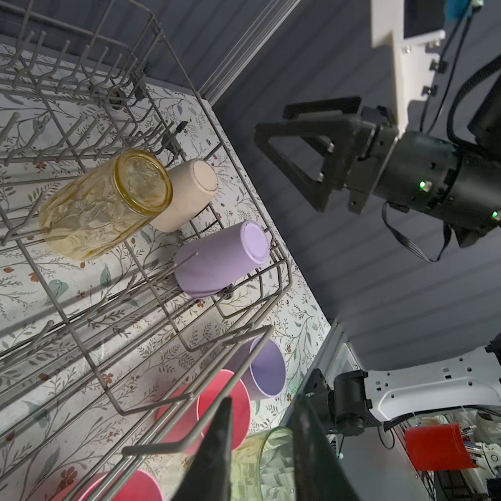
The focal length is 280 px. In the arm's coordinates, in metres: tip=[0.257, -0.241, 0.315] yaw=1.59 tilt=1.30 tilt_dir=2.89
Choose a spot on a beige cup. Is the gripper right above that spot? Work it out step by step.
Beige cup: pixel (194, 181)
Where the gripper would land: (27, 480)
Gap right in the image ≈ 0.022 m
Gap up in the image ≈ 0.291 m
Image right, in the arm's axes = (cos(yaw), sin(yaw)) = (cos(1.59), sin(1.59)) = (-0.019, 1.000)
Image up, in the arm's axes = (-sin(yaw), cos(yaw)) = (-1.000, -0.019)
Move = gap right · image right + gap up · image up = 0.022 · (-0.019, 1.000) + 0.291 · (-1.000, -0.019) = (-0.291, 0.016) m
Goal = tip + move = (0.257, -0.241) + (-0.291, 0.016) = (-0.034, -0.225) m
Length of the move = √((-0.291)² + 0.016²) = 0.291 m
Lined up (within 0.02 m)? 0.291 ≥ 0.02, so no
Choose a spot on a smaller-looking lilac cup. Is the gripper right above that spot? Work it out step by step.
Smaller-looking lilac cup: pixel (267, 364)
Where the gripper would land: (27, 480)
Gap right in the image ≈ 0.231 m
Gap up in the image ≈ 0.137 m
Image right, in the arm's axes = (cos(yaw), sin(yaw)) = (cos(1.59), sin(1.59)) = (-0.019, 1.000)
Image up, in the arm's axes = (-sin(yaw), cos(yaw)) = (-1.000, -0.019)
Move = gap right · image right + gap up · image up = 0.231 · (-0.019, 1.000) + 0.137 · (-1.000, -0.019) = (-0.141, 0.228) m
Goal = tip + move = (0.257, -0.241) + (-0.141, 0.228) = (0.116, -0.013) m
Length of the move = √((-0.141)² + 0.228²) = 0.268 m
Lined up (within 0.02 m)? 0.268 ≥ 0.02, so no
